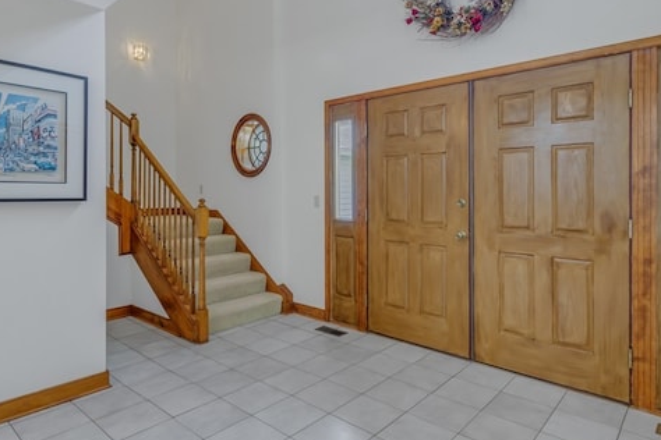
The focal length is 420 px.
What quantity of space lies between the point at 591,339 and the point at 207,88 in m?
4.68

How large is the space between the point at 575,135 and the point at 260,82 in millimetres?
3124

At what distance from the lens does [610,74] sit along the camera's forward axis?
8.32 ft

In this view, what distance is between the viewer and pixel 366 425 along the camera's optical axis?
2361mm

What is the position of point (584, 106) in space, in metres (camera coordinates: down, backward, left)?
(-0.70, -2.64, -1.56)

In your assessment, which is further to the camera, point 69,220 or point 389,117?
point 389,117

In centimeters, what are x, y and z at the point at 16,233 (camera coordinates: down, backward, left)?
(7, -229, 175)

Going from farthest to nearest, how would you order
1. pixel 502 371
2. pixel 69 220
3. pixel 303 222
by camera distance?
pixel 303 222 → pixel 502 371 → pixel 69 220

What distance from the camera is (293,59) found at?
4.24m

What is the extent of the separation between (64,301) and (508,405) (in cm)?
271

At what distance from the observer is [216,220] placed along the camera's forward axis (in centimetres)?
500

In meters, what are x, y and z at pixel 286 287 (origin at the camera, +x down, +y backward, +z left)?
(0.71, -4.48, 0.47)

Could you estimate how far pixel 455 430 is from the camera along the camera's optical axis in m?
2.31

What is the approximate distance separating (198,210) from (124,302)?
72.7 inches

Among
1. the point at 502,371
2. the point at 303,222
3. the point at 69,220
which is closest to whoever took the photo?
the point at 69,220

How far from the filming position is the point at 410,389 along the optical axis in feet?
9.16

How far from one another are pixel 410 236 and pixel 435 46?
150cm

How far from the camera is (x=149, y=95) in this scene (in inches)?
211

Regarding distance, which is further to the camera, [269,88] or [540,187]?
[269,88]

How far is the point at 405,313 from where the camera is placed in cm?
360

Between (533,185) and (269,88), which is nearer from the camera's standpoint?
(533,185)

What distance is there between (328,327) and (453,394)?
1.49 meters

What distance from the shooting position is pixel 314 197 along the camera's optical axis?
13.7ft
